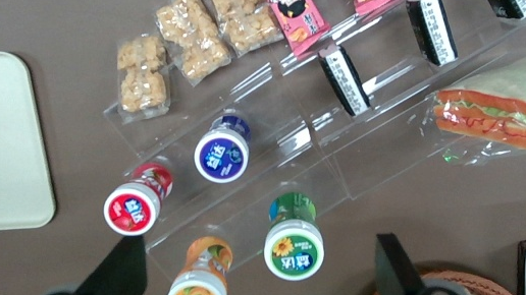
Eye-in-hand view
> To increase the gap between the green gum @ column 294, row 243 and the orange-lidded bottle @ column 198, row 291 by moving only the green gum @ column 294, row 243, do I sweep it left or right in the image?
right
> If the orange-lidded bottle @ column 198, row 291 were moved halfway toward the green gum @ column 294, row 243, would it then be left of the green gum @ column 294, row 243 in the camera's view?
yes
